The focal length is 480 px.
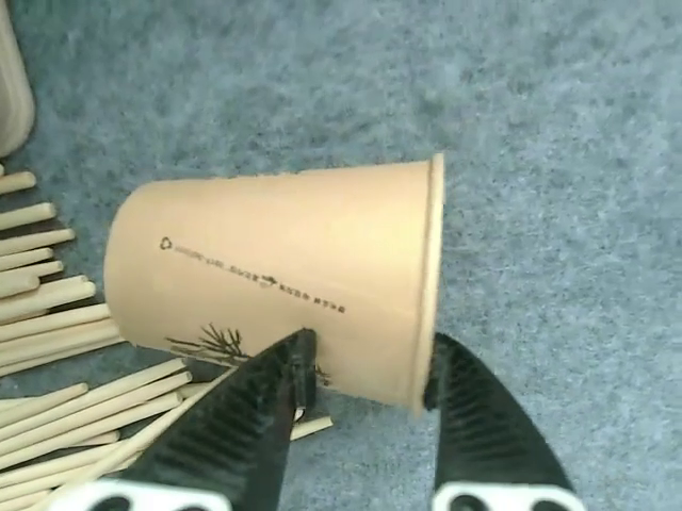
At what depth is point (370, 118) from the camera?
16.3 cm

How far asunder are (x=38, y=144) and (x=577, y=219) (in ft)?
0.624

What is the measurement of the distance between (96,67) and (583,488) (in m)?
0.240

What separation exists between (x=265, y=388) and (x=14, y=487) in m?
0.167

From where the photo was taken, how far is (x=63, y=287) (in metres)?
0.174

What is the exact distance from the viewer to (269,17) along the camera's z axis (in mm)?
157

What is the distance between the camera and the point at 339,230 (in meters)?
0.118

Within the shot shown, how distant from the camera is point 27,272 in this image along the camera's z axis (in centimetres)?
17.4

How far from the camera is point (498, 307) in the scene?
0.177 m

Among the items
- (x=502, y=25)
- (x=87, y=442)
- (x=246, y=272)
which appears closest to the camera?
(x=246, y=272)

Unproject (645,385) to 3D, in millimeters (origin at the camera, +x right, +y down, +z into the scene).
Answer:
(111, 50, 184)

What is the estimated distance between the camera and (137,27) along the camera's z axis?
158 millimetres

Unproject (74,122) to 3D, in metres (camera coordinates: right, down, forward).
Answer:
(-0.096, -0.046, 0.166)

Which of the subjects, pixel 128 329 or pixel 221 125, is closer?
pixel 128 329

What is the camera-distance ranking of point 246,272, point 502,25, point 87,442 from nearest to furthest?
point 246,272, point 502,25, point 87,442

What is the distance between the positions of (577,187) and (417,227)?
83 mm

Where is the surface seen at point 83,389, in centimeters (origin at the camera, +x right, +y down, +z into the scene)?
(-10.0, 4.9, 17.8)

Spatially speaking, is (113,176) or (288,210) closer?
(288,210)

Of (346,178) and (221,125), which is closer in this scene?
(346,178)

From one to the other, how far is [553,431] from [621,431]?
0.026m

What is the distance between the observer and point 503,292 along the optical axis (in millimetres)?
175

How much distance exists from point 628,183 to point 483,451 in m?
0.122

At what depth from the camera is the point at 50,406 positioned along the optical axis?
181 mm
